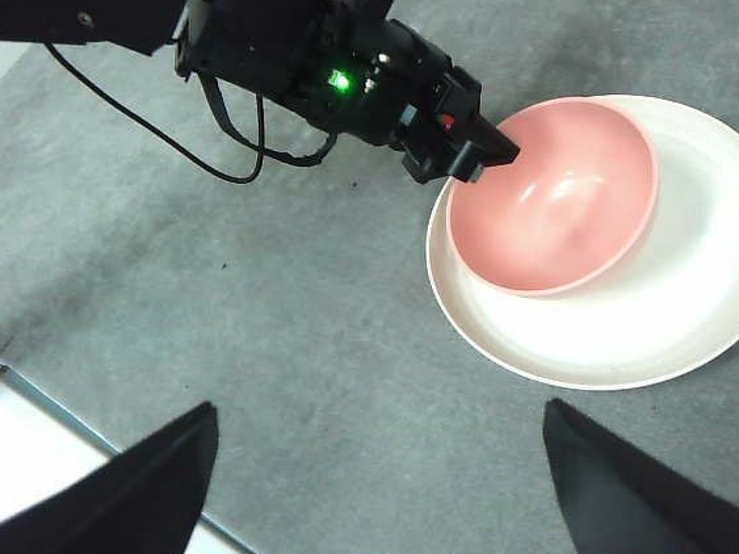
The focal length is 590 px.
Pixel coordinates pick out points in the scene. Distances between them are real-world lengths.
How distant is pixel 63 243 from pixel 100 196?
5.5cm

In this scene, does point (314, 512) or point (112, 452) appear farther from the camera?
point (112, 452)

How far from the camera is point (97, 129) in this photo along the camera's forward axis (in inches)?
24.25

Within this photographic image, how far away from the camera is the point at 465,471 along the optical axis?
33.4cm

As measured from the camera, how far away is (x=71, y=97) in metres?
0.662

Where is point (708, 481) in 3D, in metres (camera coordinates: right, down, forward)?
(0.168, 0.101, 0.291)

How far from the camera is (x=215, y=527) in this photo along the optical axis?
37.5 centimetres

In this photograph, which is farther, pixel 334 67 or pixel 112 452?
pixel 112 452

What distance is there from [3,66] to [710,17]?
770mm

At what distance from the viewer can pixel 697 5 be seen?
42.8 cm

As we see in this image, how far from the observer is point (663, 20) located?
0.433 metres

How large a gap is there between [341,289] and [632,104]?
0.228 m

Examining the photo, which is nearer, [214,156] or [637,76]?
[637,76]

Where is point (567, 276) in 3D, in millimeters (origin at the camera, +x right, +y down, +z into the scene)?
(121, 0, 360)

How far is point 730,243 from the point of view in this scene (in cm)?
33.6

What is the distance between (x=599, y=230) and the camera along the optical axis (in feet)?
1.207

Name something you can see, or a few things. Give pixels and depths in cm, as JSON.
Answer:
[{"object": "bowl", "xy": [554, 209], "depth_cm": 38.6}, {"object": "plate", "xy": [684, 294], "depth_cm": 33.3}]

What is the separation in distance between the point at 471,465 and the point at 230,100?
0.403 meters
